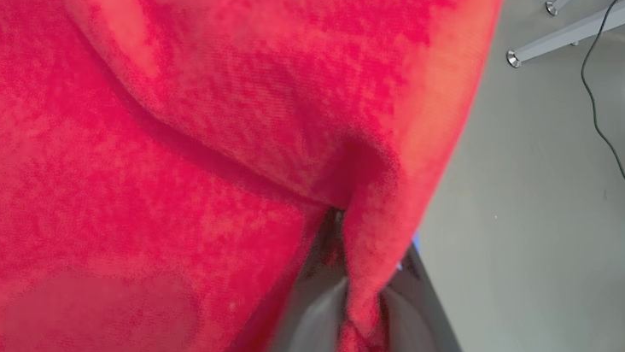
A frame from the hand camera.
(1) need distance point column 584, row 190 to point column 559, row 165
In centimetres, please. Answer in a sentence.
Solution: The straight-line distance between point column 584, row 190 and point column 559, row 165 is 12.1 cm.
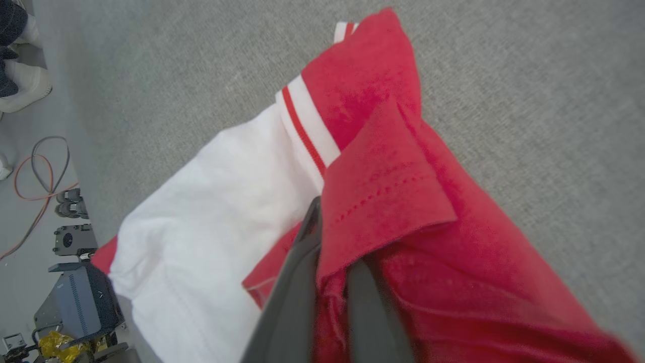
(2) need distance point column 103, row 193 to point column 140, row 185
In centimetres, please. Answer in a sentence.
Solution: The straight-line distance between point column 103, row 193 and point column 140, row 185 is 4.1 cm.
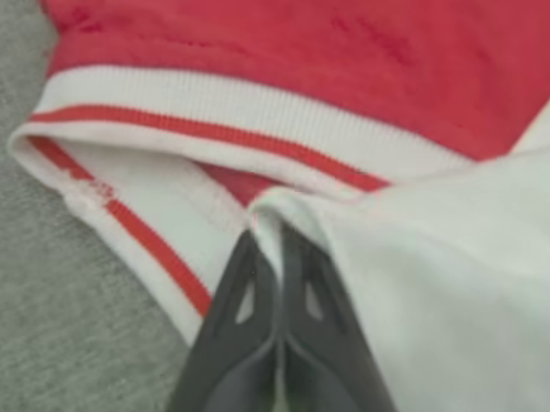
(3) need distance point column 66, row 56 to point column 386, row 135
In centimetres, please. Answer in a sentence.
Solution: The straight-line distance between point column 66, row 56 and point column 386, row 135 is 6.6 cm.
